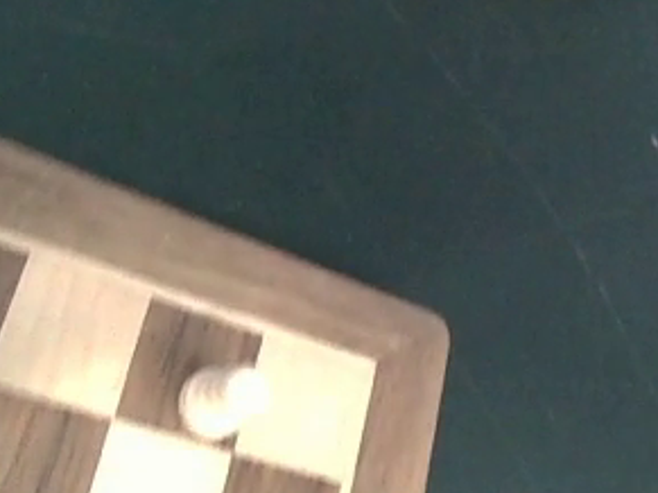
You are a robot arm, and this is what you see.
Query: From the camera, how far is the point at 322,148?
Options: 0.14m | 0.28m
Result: 0.28m
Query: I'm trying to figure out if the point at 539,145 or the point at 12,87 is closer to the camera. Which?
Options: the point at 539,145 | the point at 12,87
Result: the point at 12,87
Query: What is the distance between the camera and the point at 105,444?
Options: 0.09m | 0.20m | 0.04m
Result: 0.20m
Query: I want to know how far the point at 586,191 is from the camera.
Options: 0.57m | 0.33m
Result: 0.33m
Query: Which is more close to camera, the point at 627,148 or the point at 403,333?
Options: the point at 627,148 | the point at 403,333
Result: the point at 403,333
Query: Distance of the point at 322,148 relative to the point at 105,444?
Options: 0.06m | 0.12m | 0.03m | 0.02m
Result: 0.12m
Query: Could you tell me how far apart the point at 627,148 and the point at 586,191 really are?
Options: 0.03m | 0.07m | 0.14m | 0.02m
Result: 0.03m
